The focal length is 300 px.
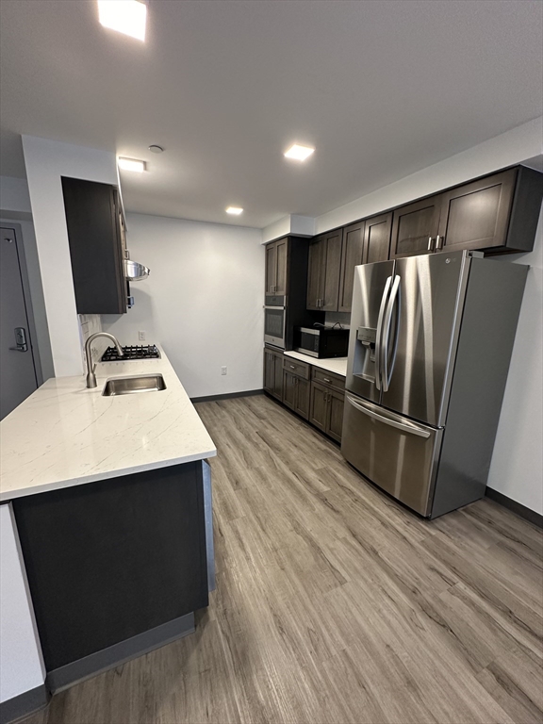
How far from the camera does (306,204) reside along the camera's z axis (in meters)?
3.24

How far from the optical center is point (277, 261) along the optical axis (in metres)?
4.14

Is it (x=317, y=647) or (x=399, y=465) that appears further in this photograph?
(x=399, y=465)

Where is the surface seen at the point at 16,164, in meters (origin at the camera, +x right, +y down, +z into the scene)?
(-2.11, -1.63, 2.45)

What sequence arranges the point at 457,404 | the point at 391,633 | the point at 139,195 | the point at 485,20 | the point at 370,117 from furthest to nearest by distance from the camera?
the point at 139,195, the point at 457,404, the point at 370,117, the point at 391,633, the point at 485,20

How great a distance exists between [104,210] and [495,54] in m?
2.38

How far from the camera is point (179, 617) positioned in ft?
4.42

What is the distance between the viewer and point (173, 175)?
2.55 m

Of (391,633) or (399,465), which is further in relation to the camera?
(399,465)

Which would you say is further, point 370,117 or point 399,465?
point 399,465

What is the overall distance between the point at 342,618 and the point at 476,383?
5.50 feet

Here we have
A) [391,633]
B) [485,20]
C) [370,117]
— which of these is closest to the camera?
[485,20]

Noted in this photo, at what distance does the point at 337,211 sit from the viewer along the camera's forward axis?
3.35 metres

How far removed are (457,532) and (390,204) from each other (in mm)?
2652

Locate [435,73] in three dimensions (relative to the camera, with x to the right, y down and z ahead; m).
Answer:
(0.75, -1.33, 1.36)

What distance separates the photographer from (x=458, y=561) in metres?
1.82

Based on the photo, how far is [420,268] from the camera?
1.97m

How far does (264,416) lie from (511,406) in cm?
261

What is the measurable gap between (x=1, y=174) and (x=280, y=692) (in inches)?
164

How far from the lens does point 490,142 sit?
1.89 m

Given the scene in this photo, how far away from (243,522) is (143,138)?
2.70 metres

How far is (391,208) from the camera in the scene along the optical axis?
2.64 m

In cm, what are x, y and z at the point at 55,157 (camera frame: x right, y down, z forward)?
(-150, -141, 205)
